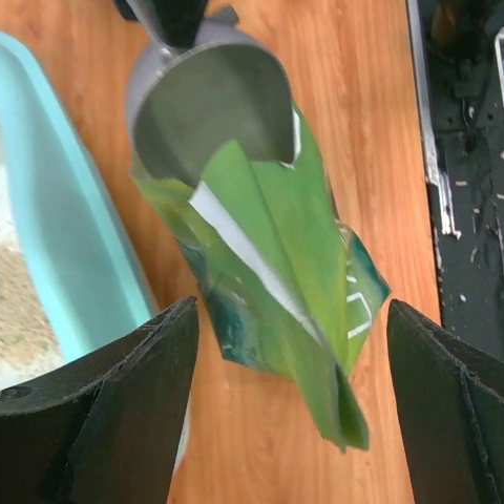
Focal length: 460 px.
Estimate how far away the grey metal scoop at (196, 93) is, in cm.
20.3
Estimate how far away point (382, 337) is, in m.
0.442
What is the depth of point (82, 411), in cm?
6.8
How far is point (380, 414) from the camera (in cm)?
43.2
